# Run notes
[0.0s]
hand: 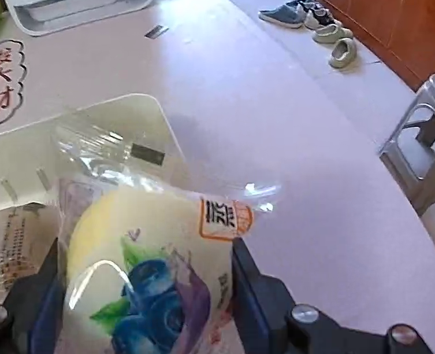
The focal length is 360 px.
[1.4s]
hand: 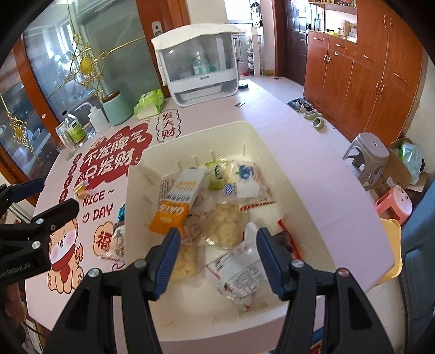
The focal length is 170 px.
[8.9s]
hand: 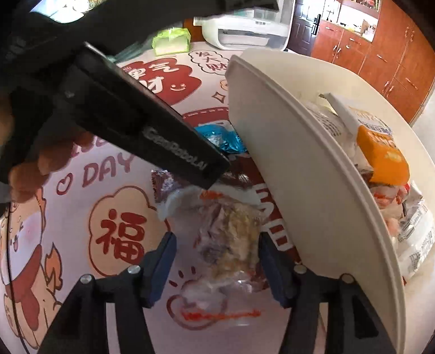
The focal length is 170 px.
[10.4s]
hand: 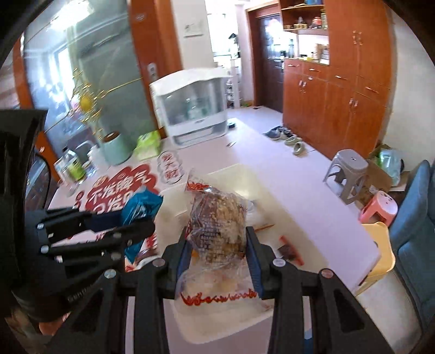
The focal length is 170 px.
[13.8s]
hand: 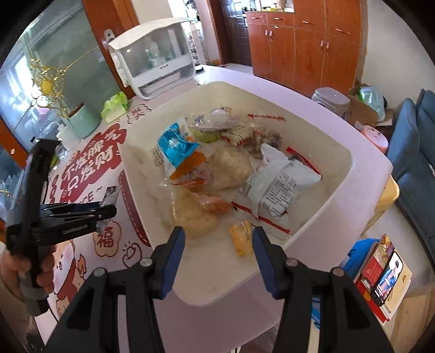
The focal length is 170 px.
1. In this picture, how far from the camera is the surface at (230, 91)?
Approx. 29.8 cm.
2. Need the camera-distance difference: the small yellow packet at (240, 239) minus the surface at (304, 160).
Approx. -3.4 cm.
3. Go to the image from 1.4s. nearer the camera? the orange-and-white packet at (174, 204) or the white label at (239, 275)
The white label.
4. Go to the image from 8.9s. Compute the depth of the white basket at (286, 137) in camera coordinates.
Approx. 9.7 cm.
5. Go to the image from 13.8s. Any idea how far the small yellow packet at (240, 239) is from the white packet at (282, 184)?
Approx. 8.3 cm.
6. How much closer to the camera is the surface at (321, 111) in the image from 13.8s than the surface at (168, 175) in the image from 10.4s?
21.7 cm.
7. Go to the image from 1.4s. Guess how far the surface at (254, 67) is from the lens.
Approx. 240.5 cm.
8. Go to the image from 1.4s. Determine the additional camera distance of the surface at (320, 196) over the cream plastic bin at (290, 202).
Approx. 6.1 cm.
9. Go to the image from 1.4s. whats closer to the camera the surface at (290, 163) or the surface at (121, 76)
The surface at (290, 163).
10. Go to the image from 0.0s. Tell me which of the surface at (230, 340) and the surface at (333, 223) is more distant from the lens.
The surface at (333, 223).
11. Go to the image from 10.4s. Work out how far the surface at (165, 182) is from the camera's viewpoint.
Approx. 52.0 cm.
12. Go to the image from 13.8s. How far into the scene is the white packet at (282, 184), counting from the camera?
Approx. 17.9 cm.
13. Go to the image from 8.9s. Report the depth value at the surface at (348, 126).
Approx. 11.5 cm.
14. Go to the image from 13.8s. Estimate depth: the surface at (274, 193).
Approx. 18.2 cm.
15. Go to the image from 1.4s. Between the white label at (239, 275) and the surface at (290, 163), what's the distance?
Approx. 26.1 cm.
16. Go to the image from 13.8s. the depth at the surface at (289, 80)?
Approx. 150.4 cm.
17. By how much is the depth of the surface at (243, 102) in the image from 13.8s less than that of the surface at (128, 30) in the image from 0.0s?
22.0 cm.
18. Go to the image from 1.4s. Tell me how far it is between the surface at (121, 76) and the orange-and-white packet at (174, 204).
Approx. 70.6 cm.
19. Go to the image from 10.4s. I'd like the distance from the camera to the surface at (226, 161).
Approx. 56.2 cm.
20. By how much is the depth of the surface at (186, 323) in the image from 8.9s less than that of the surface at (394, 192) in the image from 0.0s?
25.9 cm.
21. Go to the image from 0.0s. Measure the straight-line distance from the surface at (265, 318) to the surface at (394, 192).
Approx. 32.1 cm.
